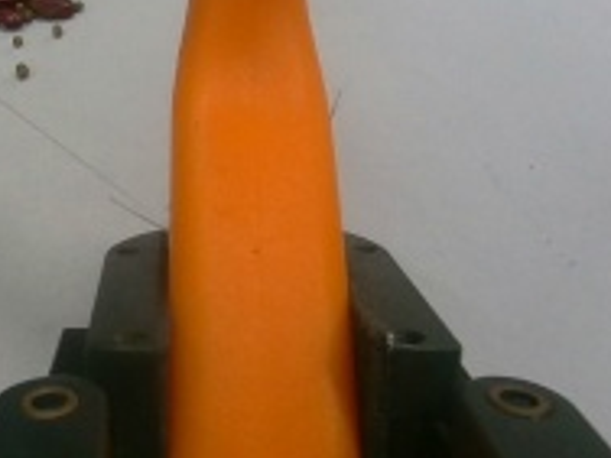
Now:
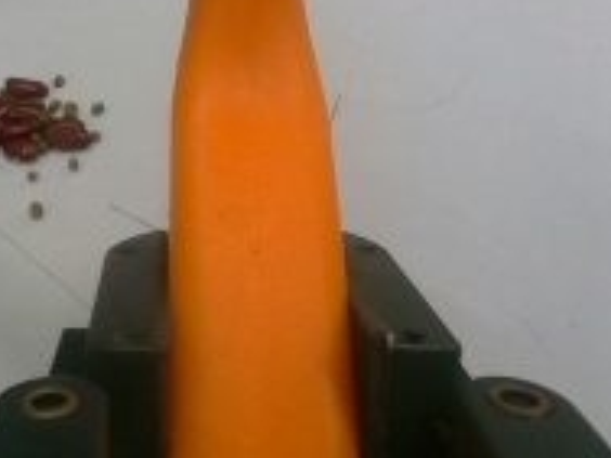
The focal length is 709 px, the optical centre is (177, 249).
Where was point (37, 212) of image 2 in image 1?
[23, 73]
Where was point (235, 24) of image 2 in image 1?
moved
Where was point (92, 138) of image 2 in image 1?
[76, 8]
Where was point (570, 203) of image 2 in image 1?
[532, 64]
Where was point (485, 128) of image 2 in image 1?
out of view
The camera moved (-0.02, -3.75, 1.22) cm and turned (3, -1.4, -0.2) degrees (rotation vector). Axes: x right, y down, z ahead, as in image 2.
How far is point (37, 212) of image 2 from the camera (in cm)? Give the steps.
Same point in image 1: (23, 73)
Lens distortion: small
Corrected for the turn = (23, 73) rotated by (-3, 1.4, 0.2) degrees = (43, 112)
Shift in y = 112 - 212 = -100 px
Pixels from centre = 112 - 249 = -137 px
Depth = (focal length * move down - pixels from centre * move ahead) / shift = (709 * (-3.75) - (-137) * 1.22) / (-100) = (-2658.75 - (-167.14)) / (-100) = -2491.61 / (-100) = 24.9 cm
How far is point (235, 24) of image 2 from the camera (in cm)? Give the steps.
Same point in image 1: it moved, so can't triangulate
Depth ≈ 11.4 cm
